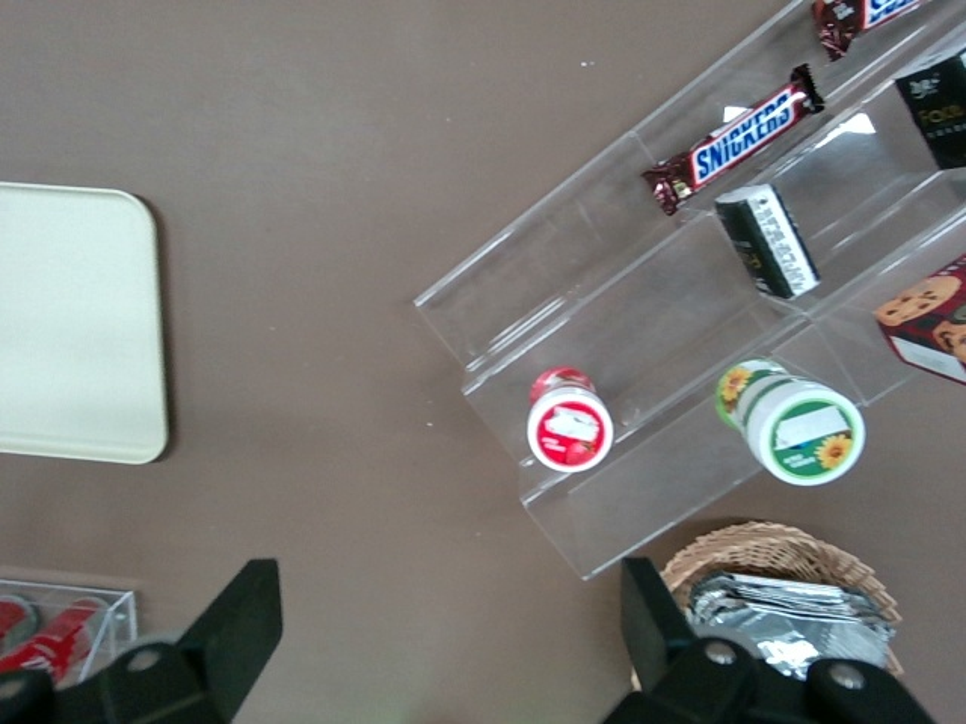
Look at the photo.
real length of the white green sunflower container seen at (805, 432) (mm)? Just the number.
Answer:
93
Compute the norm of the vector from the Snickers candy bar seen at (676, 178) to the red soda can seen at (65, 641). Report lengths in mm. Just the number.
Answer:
715
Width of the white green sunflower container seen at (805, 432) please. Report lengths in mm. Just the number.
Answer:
52
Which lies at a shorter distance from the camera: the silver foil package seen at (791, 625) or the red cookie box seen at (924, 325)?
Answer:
red cookie box
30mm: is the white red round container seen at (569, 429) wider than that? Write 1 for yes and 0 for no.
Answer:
1
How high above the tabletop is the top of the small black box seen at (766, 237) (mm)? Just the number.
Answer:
141
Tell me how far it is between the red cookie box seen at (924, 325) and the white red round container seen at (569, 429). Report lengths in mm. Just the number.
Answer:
212
